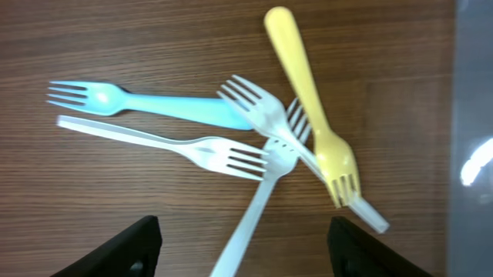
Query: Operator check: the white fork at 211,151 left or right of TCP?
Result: Left, judging by the image.
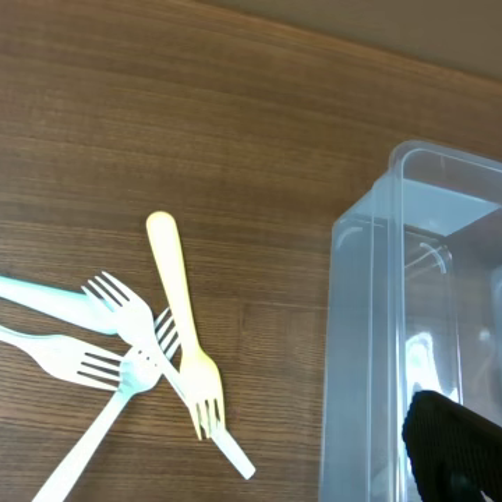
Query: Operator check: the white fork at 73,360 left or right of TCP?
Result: Left, judging by the image.
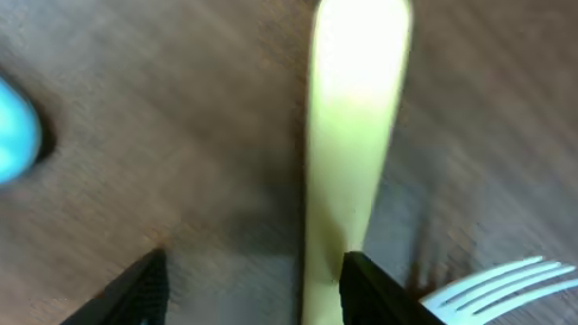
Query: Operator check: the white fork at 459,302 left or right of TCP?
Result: Right, judging by the image.
